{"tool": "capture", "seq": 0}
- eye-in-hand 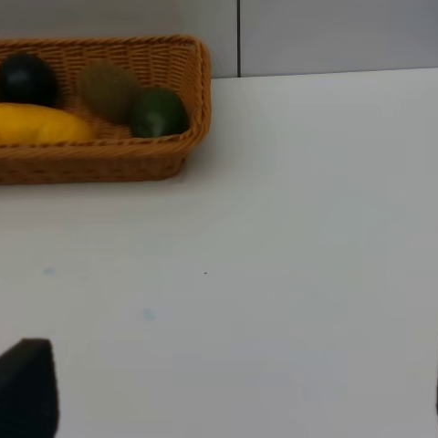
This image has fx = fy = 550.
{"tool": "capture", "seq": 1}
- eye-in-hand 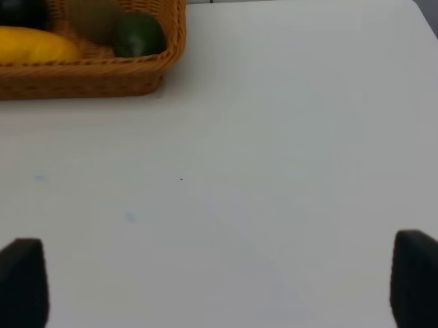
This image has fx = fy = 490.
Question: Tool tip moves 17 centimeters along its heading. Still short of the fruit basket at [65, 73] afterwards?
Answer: Yes

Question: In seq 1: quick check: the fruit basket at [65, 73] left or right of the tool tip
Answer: Left

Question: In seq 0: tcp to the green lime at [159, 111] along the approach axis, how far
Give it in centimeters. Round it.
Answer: Approx. 40 centimeters

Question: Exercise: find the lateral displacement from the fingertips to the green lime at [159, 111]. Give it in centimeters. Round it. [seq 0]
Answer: 7 centimeters left

